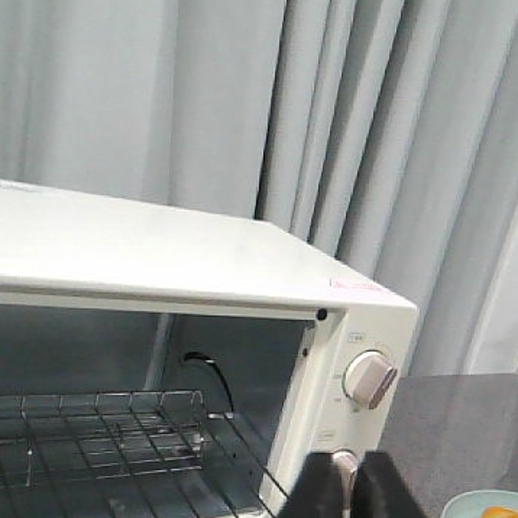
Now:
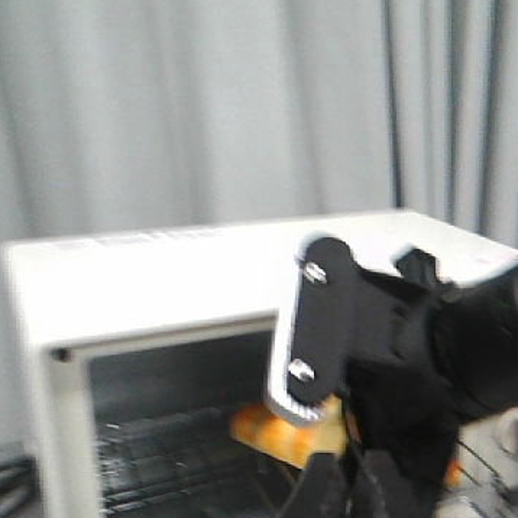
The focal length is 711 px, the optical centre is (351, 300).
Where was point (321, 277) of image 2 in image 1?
moved
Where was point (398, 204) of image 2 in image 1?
[255, 219]
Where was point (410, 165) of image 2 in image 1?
[275, 181]
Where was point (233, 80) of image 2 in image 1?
[99, 35]
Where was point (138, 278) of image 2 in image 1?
out of view
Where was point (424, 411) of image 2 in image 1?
moved
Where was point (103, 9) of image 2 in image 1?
out of view
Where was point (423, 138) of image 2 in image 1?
[294, 156]
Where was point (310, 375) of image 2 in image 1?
moved
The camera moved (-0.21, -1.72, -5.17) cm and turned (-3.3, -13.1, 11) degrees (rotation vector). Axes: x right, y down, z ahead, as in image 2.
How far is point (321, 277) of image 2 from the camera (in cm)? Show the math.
In image 1: it moved, so can't triangulate
Estimated depth ≈ 29.5 cm
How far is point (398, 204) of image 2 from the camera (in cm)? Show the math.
In image 1: (255, 219)
Lens distortion: small
Corrected for the turn = (255, 219) rotated by (3.3, 13.1, -11) degrees = (400, 182)
Disparity in y = 182 − 204 = -22 px
Pixels from centre = 182 − 300 = -118 px
Depth = (focal length × move down − pixels from centre × move ahead) / disparity = (711 × (-1.72) − (-118) × (-5.17)) / (-22) = (-1222.92 − 610.06) / (-22) = -1832.98 / (-22) = 83.3 cm
